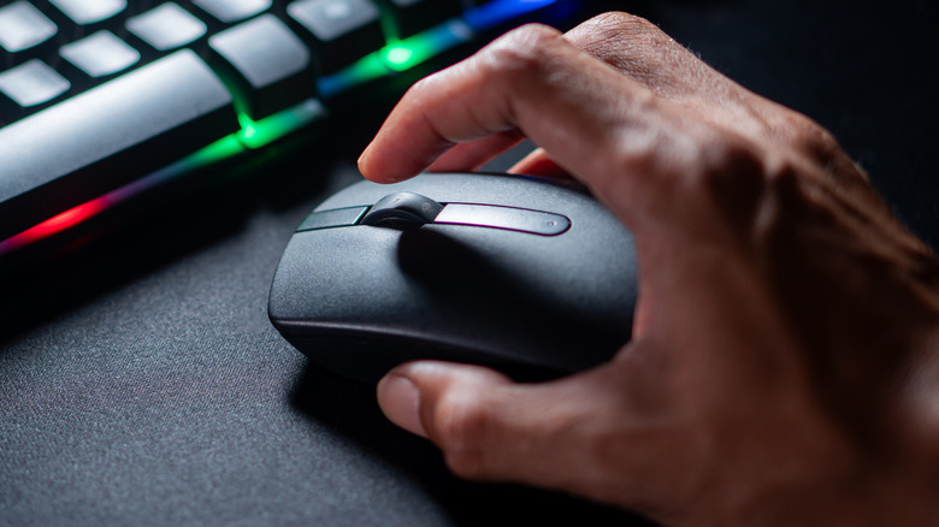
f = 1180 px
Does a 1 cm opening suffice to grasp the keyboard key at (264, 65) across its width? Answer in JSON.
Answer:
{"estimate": false}
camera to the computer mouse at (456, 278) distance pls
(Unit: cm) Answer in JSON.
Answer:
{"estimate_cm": 24.0}
